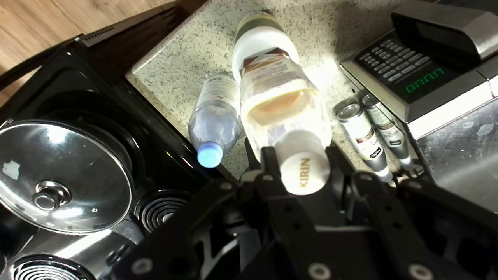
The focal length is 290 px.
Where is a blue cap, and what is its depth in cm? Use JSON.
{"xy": [210, 152], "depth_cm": 36.2}
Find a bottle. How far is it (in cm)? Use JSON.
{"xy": [215, 126], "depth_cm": 40.2}
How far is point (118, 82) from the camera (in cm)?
55.0
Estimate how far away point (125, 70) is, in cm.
58.5
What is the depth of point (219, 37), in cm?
53.4
